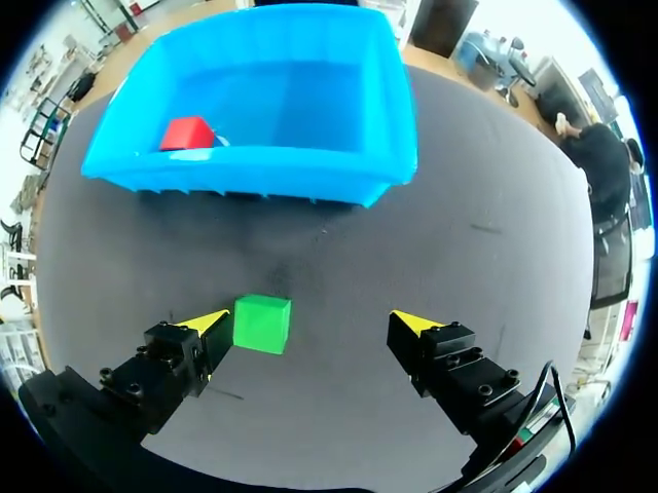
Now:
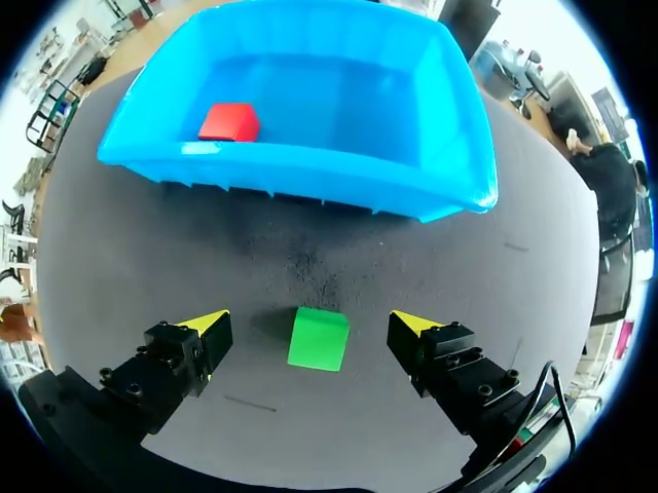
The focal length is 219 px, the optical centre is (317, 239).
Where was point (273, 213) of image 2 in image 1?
[230, 210]
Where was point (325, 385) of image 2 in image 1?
[285, 372]
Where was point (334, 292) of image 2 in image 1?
[281, 279]
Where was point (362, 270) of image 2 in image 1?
[308, 257]
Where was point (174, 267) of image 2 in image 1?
[151, 266]
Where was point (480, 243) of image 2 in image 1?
[439, 225]
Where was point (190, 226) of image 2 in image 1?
[162, 228]
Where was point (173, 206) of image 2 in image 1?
[148, 213]
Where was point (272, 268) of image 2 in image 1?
[228, 260]
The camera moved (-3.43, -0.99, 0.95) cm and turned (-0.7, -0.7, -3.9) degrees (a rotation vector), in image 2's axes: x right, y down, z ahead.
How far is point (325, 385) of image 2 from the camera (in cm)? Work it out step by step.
Match in image 1: (285, 372)
Lens distortion: too large to triangulate
Depth by eye ≈ 13.2 cm
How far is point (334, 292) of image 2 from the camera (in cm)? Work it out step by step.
Match in image 1: (281, 279)
Lens distortion: small
Corrected for the turn = (281, 279) rotated by (0.7, 0.7, 3.9) degrees = (281, 274)
Shift in x = 281 − 334 = -53 px
Pixels from centre = 281 − 317 = -36 px
Depth = (focal length × move right − pixels from centre × move ahead) ÷ shift = (219 × (-3.43) − (-36) × 0.95) ÷ (-53) = (-751.17 − (-34.2)) ÷ (-53) = -716.97 ÷ (-53) = 13.5 cm
